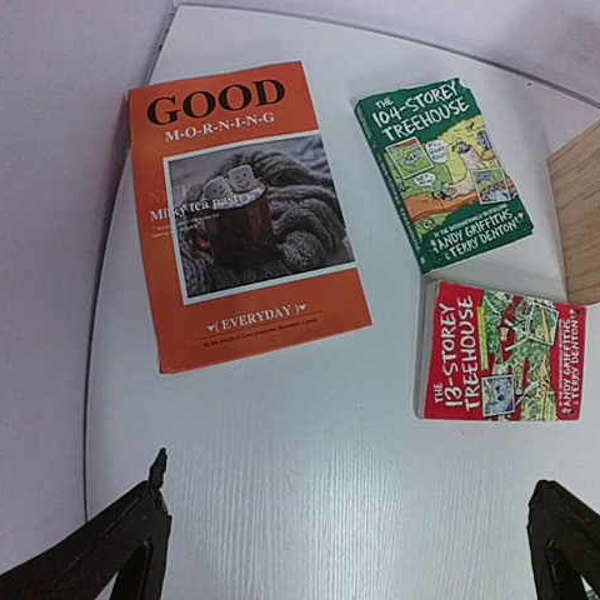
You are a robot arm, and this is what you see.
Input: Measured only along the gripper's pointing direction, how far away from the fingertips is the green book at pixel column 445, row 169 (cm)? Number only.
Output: 37.4
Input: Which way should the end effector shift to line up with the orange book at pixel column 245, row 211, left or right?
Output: left
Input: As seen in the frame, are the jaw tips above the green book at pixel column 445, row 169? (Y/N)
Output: N.
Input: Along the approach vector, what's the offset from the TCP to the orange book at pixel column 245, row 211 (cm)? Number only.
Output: 28.1
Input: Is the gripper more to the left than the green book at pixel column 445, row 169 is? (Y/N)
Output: Y.
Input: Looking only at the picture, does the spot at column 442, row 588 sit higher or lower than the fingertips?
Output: Lower.
